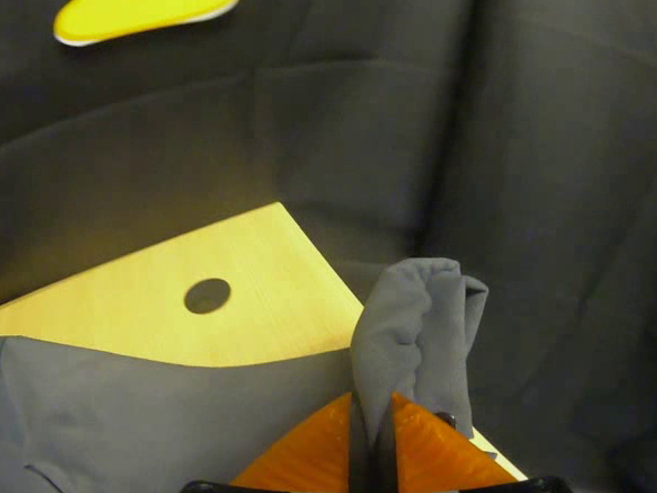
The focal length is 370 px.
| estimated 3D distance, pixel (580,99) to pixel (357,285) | 423 mm |
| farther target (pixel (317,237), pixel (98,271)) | pixel (317,237) |
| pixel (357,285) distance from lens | 539 mm |
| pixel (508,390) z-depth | 474 mm |
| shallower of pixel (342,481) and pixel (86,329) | pixel (342,481) |
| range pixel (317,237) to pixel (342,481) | 427 mm |
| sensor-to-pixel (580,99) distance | 278 mm |
